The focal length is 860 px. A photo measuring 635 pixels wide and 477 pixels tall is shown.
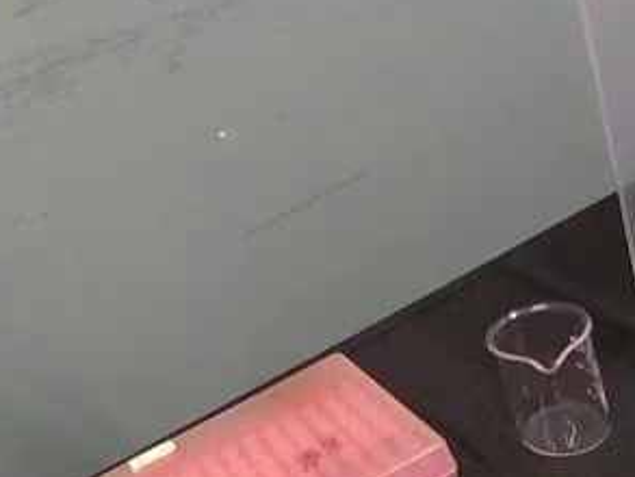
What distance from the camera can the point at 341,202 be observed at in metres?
0.72

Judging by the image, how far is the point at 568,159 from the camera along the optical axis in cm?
81.0

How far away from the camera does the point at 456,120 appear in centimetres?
74.7

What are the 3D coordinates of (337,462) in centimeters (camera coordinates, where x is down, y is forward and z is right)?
(8.0, 30.7, 0.6)

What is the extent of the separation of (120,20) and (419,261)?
0.33 meters

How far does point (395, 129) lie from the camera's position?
0.72 m

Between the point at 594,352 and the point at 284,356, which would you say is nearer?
the point at 594,352

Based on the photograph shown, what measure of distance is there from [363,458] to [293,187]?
0.41 metres

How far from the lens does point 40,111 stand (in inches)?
23.39

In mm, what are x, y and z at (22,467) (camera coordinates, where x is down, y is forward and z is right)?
(184, 661, -236)

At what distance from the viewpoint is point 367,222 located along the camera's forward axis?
2.411ft

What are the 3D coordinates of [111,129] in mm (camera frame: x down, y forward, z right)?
(-80, 620, -151)

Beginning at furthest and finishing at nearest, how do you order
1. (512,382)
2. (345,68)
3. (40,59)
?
1. (345,68)
2. (40,59)
3. (512,382)

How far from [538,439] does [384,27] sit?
423 millimetres

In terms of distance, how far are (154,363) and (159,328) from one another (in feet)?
0.10

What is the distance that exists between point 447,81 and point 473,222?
0.13m

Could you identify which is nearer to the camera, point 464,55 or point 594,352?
point 594,352

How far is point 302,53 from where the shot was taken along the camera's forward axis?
0.67 m

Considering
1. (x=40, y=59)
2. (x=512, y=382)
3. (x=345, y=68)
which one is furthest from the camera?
(x=345, y=68)

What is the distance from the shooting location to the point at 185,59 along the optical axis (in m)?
0.63

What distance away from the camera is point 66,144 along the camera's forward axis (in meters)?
0.61

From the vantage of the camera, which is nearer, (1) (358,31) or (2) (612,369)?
(2) (612,369)

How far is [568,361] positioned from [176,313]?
410 millimetres
